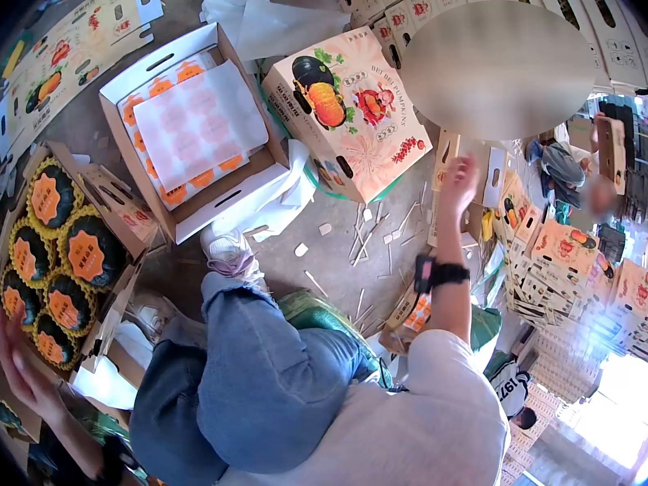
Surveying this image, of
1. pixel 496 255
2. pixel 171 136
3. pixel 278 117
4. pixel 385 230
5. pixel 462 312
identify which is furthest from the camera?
pixel 496 255

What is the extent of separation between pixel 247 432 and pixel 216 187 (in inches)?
18.44

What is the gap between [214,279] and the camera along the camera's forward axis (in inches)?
14.66

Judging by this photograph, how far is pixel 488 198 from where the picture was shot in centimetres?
72.2

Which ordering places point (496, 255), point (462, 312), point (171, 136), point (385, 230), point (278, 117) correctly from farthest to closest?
1. point (496, 255)
2. point (385, 230)
3. point (278, 117)
4. point (171, 136)
5. point (462, 312)

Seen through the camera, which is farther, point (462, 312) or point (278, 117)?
point (278, 117)

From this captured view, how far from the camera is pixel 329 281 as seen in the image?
2.202 ft

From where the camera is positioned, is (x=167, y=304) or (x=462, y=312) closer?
(x=462, y=312)

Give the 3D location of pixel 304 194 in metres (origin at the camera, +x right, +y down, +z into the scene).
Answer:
(-0.043, -0.107, 0.543)

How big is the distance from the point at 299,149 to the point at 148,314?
49.9cm

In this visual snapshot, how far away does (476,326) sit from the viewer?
30.47 inches

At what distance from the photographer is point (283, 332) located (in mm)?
268

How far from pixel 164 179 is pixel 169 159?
4.2 centimetres

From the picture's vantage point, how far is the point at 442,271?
38.9 centimetres

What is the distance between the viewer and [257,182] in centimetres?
47.9

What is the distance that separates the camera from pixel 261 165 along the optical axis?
20.01 inches

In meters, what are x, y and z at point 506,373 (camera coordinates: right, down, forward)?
(1.208, 0.855, 1.144)

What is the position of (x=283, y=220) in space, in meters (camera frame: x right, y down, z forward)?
(-0.092, -0.052, 0.558)

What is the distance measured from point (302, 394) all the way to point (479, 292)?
3.913 ft

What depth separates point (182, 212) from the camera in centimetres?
47.2

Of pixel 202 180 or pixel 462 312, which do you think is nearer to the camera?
pixel 462 312

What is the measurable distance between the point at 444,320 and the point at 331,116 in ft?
1.278

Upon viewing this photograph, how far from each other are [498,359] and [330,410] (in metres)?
1.809
